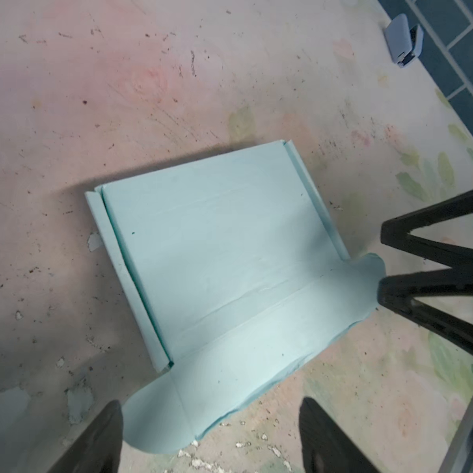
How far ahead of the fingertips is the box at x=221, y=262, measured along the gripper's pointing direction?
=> The box at x=221, y=262: 85 millimetres.
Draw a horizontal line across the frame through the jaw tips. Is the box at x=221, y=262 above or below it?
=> The box at x=221, y=262 appears above the jaw tips in the frame.
